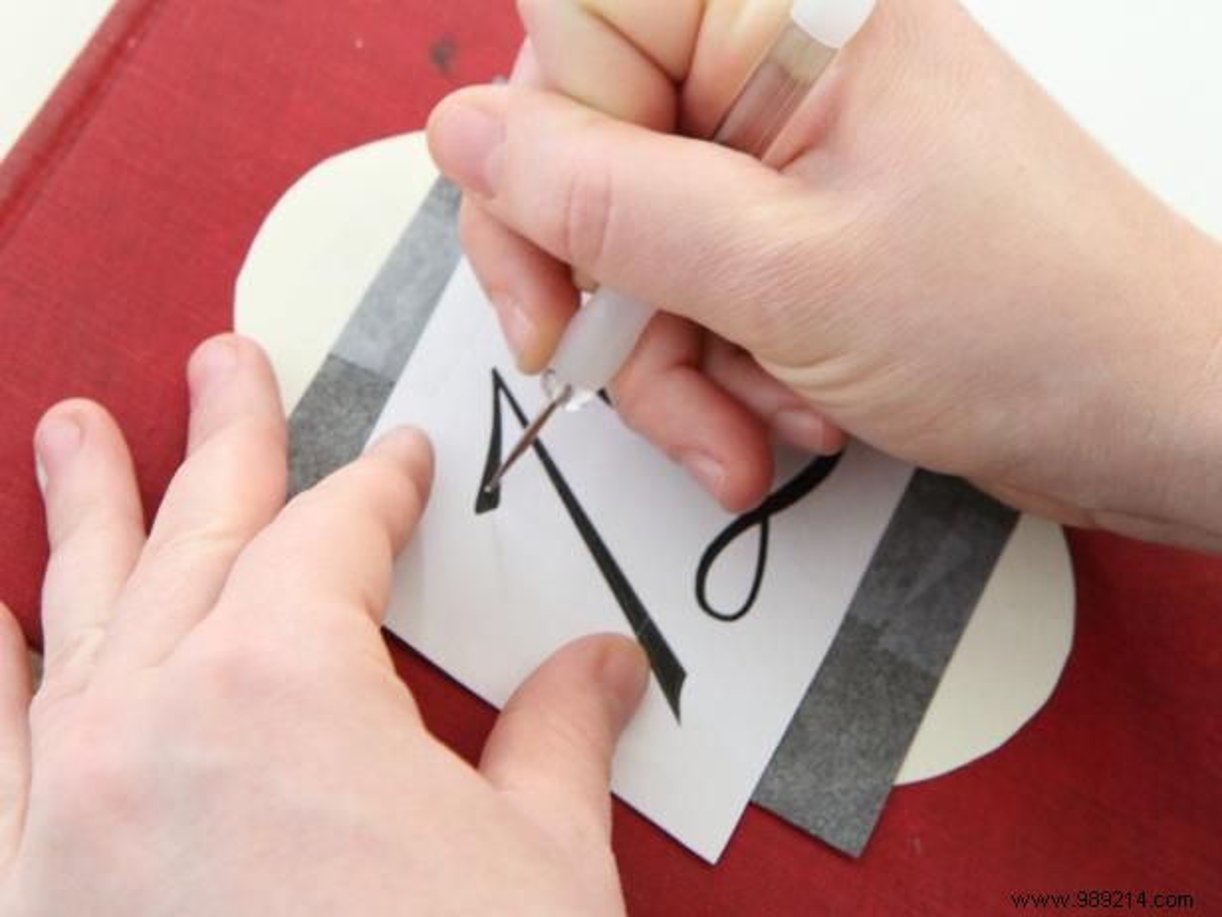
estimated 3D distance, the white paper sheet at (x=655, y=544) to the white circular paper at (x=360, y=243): 6.8 centimetres.
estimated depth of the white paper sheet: 25.7 centimetres.
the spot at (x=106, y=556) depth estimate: 24.2 centimetres.
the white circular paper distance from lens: 26.7 centimetres.
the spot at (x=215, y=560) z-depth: 22.7 centimetres.
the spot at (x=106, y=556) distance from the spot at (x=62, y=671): 1.8 centimetres.
